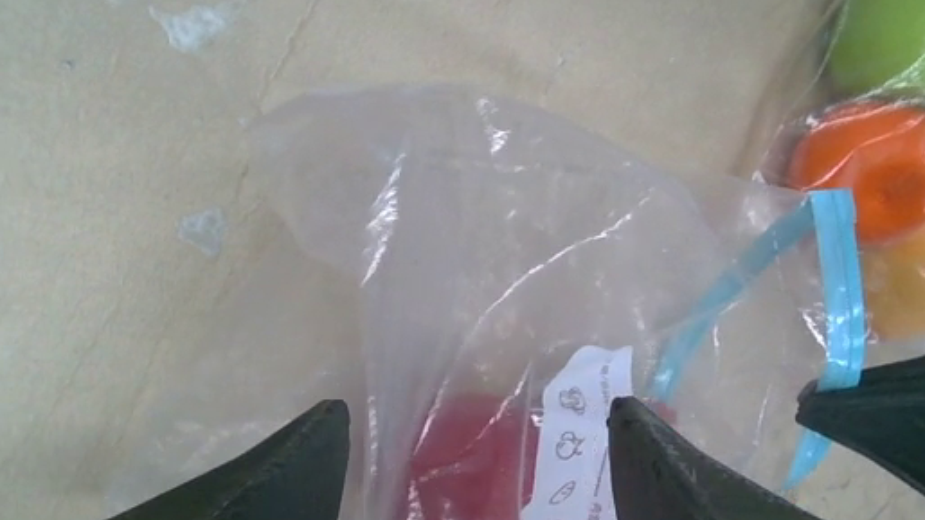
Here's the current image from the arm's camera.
Q1. What's the forward offset of the white printed label at 569,517 from the fingertips along the tool axis, in cm? Answer in a sentence.
A1. The remaining forward travel before the fingers are even with the white printed label at 569,517 is 2.2 cm.

Q2. If I wanted my jaws lined up with the white printed label at 569,517, how far would I slide sideways, in cm? Answer in a sentence.
A2. The arm's lateral step to align the jaws with the white printed label at 569,517 is 2.6 cm right.

Q3. How far should you strafe to line up with the green fruit at 922,26, in cm? Answer in a sentence.
A3. The side-to-side move that centers the gripper on the green fruit at 922,26 is 20.0 cm right.

Q4. Tell me the along-axis distance from the gripper's tips to the green fruit at 922,26. [cm] Answer in a sentence.
A4. To be level with the green fruit at 922,26, the gripper must still advance 22.9 cm.

